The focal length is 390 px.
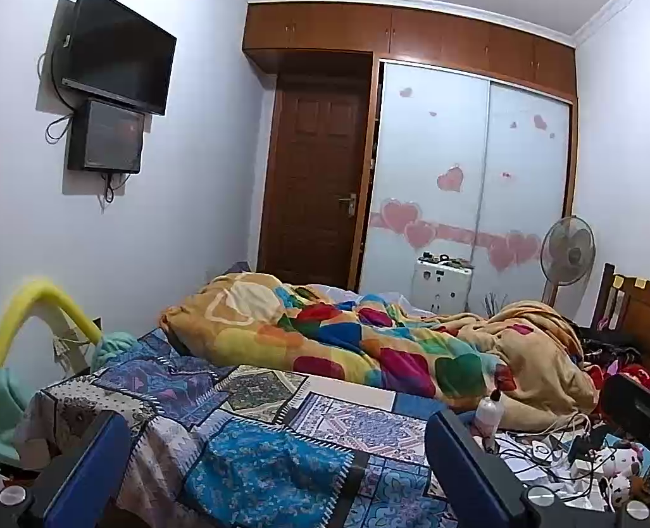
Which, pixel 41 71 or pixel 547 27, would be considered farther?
pixel 547 27

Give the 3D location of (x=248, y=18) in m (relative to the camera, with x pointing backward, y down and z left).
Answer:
(-2.601, -1.972, 0.531)

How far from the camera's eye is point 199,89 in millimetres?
2165

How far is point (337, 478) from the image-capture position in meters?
0.595

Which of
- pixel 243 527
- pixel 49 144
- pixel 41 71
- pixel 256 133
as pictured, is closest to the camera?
pixel 243 527

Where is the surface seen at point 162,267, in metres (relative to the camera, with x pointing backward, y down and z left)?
(-2.082, 0.007, 0.921)

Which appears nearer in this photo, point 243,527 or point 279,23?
point 243,527

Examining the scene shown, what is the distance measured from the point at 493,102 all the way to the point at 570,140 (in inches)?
25.70

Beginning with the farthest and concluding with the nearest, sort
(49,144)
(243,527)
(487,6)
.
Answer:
(487,6) > (49,144) > (243,527)

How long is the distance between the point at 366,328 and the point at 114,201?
4.123 ft

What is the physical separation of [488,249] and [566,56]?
5.684 ft

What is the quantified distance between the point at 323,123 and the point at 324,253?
1.149m

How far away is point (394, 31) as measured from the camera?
2469 mm

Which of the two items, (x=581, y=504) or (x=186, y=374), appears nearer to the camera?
(x=581, y=504)

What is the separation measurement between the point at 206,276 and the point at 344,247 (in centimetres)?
123.2

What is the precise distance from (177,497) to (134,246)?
1512 mm

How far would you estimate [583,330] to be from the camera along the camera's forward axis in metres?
1.576

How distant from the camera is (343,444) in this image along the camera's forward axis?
67.4cm

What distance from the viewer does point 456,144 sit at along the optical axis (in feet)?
8.348

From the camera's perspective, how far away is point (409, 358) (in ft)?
3.355

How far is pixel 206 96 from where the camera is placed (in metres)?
2.280

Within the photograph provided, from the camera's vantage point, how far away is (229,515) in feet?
1.736

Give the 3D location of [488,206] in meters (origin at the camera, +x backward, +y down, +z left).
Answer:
(-2.568, -0.428, -1.162)
